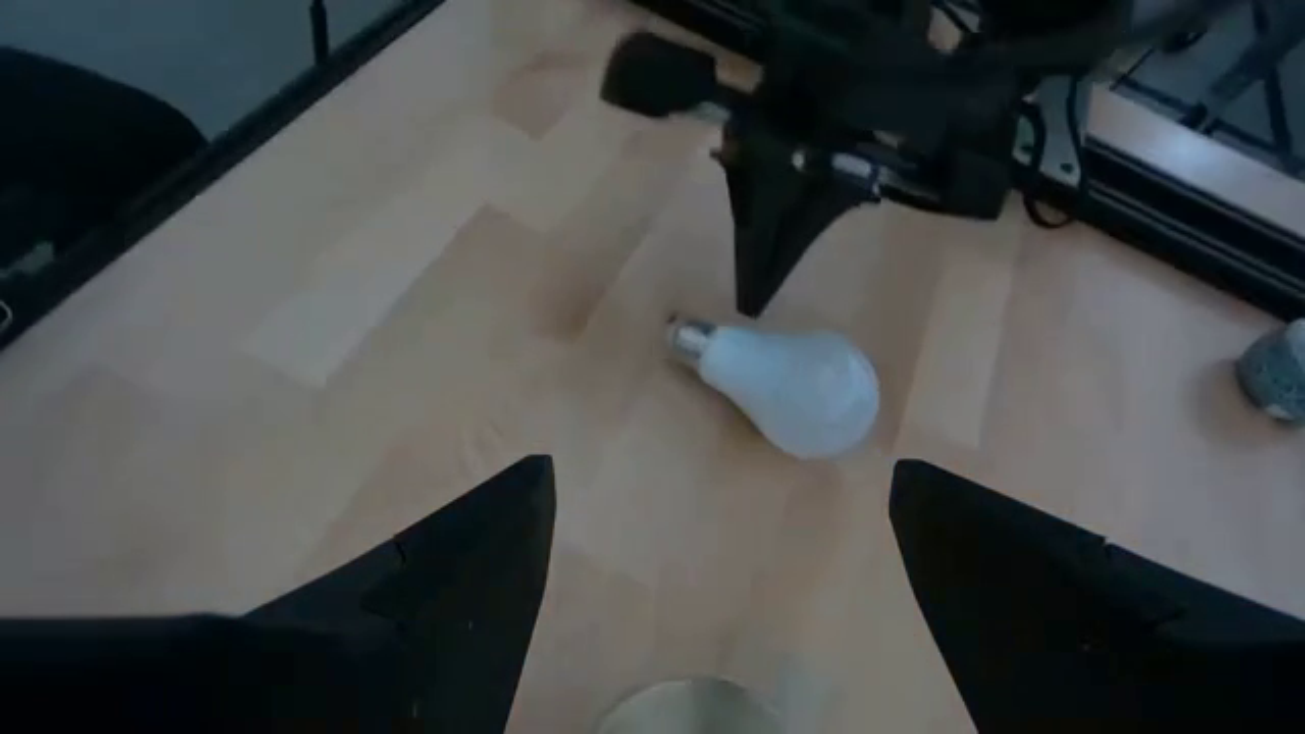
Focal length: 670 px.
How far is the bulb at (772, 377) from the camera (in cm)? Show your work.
Physical size ≈ 4.9 cm
Edges: (768, 437), (776, 335)
Size in the image = √((776 - 768)² + (437 - 335)²) = 102 px
Depth = focal length × physical size / size in the image = 670 × 4.9 / 102 = 32.2 cm
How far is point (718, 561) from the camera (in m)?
0.301
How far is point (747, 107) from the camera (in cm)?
28.1
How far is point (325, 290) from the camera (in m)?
0.330
